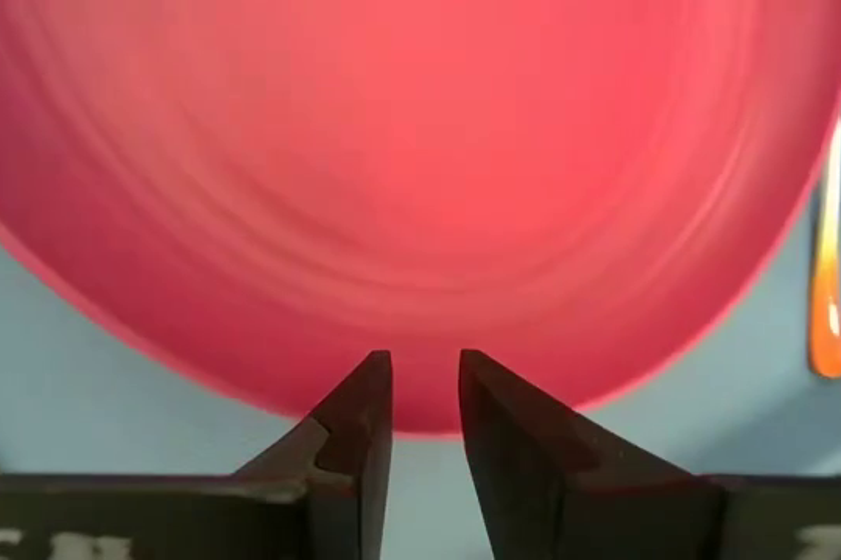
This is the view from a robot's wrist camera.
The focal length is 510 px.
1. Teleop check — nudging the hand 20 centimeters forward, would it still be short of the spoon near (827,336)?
No
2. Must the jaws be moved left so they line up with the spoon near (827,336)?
No
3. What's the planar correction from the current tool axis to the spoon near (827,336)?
Right 16.6 centimeters, down 2.9 centimeters
